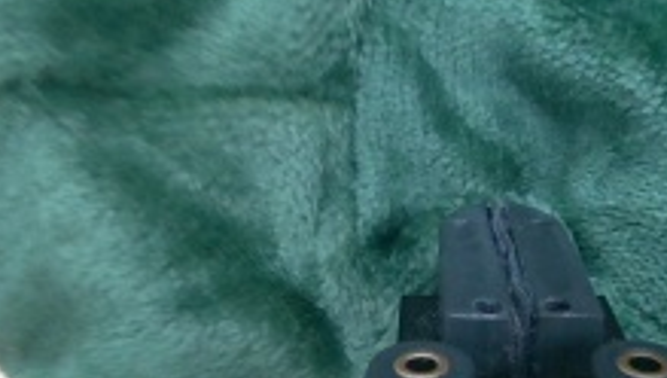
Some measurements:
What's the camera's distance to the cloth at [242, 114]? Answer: approx. 11.8 cm
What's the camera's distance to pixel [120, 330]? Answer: approx. 10.8 cm
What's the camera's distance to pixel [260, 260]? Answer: approx. 11.4 cm
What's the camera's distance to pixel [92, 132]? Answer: approx. 11.2 cm
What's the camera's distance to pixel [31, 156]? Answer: approx. 11.0 cm
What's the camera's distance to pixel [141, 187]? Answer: approx. 11.1 cm
